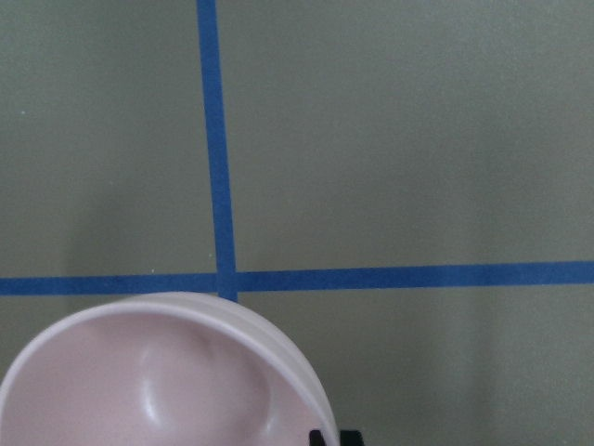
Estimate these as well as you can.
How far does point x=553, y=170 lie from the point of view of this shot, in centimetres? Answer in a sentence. Point x=553, y=170 has a depth from the camera of 18.8 centimetres.
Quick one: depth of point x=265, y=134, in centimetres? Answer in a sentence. Point x=265, y=134 appears at a camera distance of 21.0 centimetres.
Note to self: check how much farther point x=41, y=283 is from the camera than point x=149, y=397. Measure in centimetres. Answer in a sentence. The distance from the camera to point x=41, y=283 exceeds that to point x=149, y=397 by 4.3 centimetres.
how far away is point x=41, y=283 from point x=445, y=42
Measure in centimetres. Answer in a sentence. The distance separating point x=445, y=42 and point x=41, y=283 is roughly 24.1 centimetres.
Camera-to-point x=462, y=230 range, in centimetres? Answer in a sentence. The estimated depth of point x=462, y=230 from the camera is 19.6 centimetres.
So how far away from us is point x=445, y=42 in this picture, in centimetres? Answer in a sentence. Point x=445, y=42 appears at a camera distance of 19.5 centimetres.
